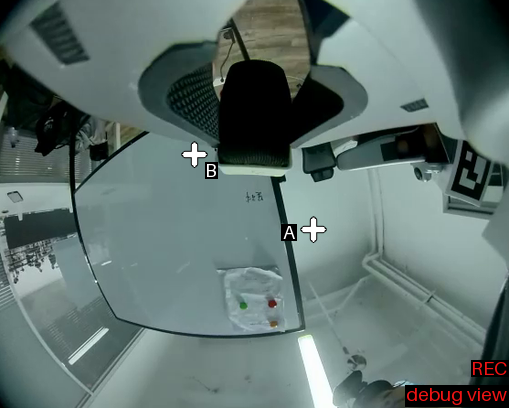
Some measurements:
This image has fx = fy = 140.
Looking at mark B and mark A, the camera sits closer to mark B.
